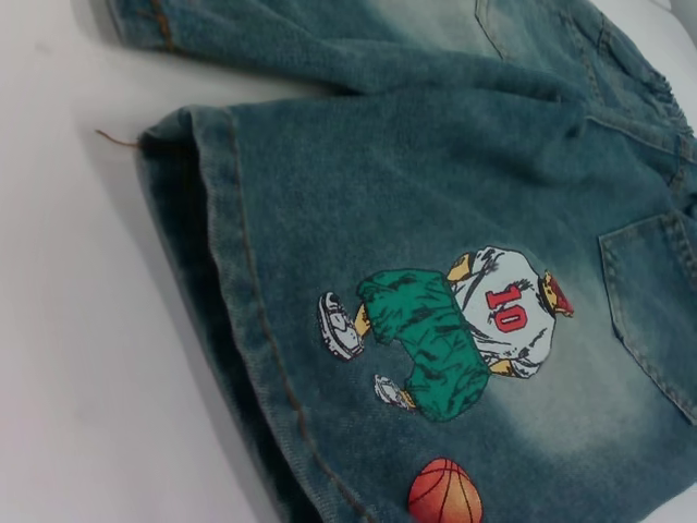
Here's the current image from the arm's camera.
### What's the range from the camera to point (296, 104)? Answer in cm. Tell me briefly.
Around 24.1 cm.

### Along the optical axis, what's the offset from point (487, 360) to point (476, 169)? Answer in cm. Tell me briefly.
Depth difference is 5.1 cm.

### hey which is further back, point (628, 449) or point (139, 506)
Tell me briefly.
Point (628, 449), it's more distant.

### What's the z-distance of point (117, 151) from the camera? Answer in cm. Tell me briefly.
About 20.1 cm.

### Distance of point (402, 469) from the lens? Answer in cm. Tell me briefly.
21.3 cm, roughly.

